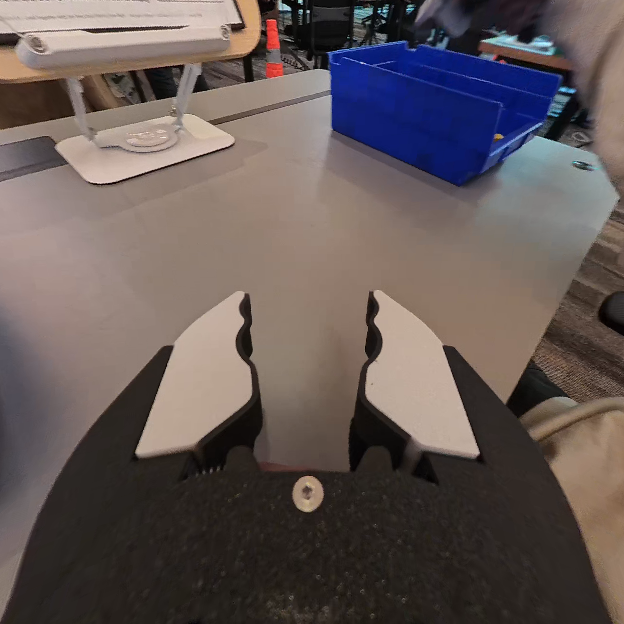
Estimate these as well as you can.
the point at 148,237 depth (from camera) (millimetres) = 287
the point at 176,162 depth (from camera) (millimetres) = 386
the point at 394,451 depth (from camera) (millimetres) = 67
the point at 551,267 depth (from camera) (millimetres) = 287
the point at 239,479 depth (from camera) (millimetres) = 51
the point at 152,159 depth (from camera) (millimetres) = 380
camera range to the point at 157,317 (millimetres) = 226
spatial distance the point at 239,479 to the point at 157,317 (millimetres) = 214
